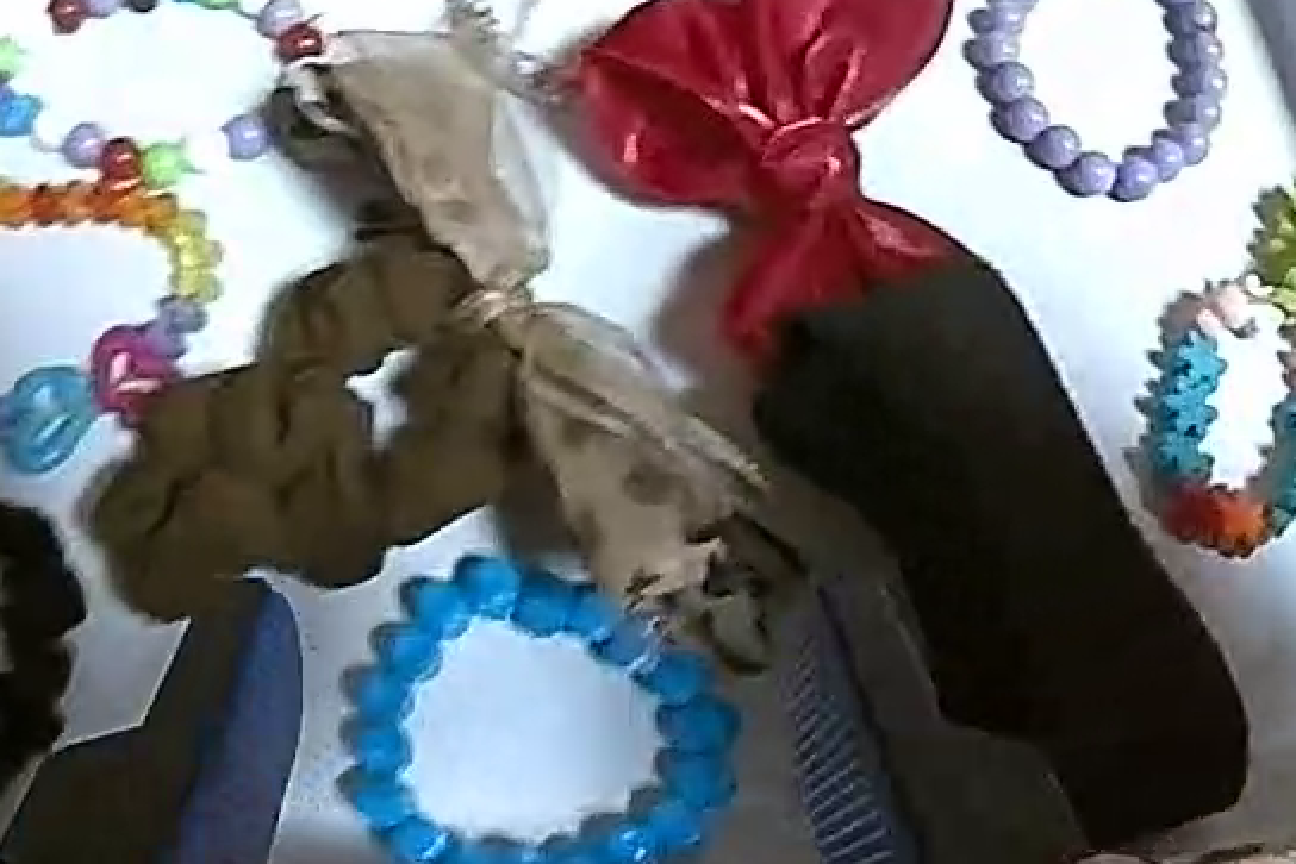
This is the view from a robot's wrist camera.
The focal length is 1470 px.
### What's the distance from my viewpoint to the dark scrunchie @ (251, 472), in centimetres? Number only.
24.6

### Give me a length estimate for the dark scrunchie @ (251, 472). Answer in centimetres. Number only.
7.8

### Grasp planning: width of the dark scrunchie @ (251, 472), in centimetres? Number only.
4.3

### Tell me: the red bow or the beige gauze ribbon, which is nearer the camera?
beige gauze ribbon

